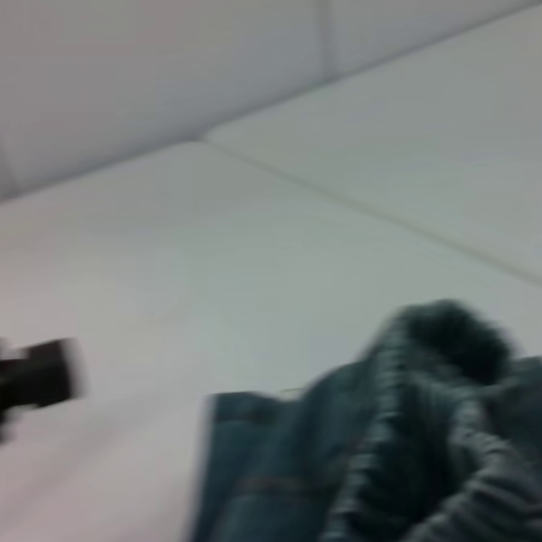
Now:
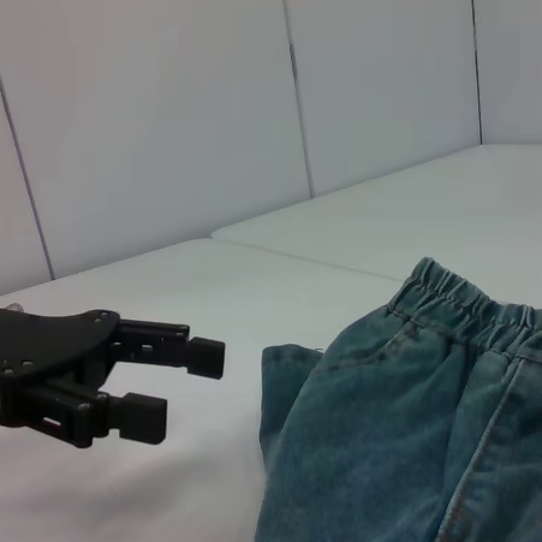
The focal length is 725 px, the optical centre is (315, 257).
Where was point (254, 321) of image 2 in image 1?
[227, 291]
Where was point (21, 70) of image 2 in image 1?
out of view
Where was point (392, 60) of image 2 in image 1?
out of view
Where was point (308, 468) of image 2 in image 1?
out of view
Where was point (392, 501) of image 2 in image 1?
out of view
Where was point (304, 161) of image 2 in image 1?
[321, 34]
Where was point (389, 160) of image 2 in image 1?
[429, 27]
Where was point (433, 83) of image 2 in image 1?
out of view
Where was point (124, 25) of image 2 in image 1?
out of view
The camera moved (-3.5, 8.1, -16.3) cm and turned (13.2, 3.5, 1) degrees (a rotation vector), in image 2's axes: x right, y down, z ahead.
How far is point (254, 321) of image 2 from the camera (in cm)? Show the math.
In image 1: (227, 291)
Lens distortion: small
Corrected for the turn = (227, 291) rotated by (-13.2, -3.5, -1) degrees = (179, 467)
Parallax in y = 467 - 321 = 146 px
Pixels from centre = 467 - 257 = 210 px
Depth = (focal length × move down - pixels from centre × move ahead) / parallax = (725 × 8.1 - 210 × (-16.3)) / 146 = (5872.5 - (-3423)) / 146 = 9295.5 / 146 = 63.7 cm
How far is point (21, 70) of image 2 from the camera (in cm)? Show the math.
In image 1: out of view, so can't triangulate
Depth ≈ 81.0 cm
